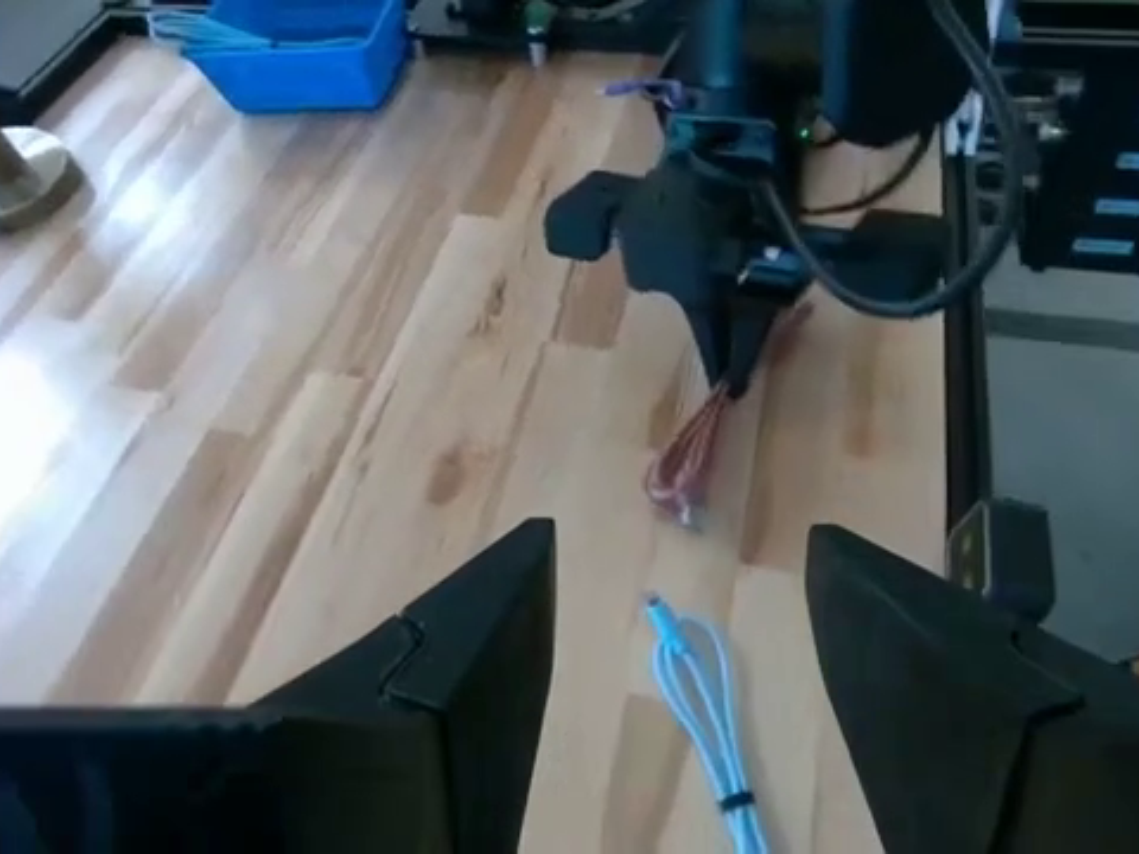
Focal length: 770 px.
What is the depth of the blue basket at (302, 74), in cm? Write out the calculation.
True size ≈ 16.3 cm
Edge pixels: (191, 60), (406, 52)
Size in the image = √((406 − 191)² + (60 − 52)²) = 215 px
Distance = focal length × true size ÷ size in the image = 770 × 16.3 ÷ 215 = 58.4 cm
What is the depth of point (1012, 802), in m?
0.061
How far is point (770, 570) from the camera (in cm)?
37.0
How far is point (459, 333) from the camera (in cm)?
47.2
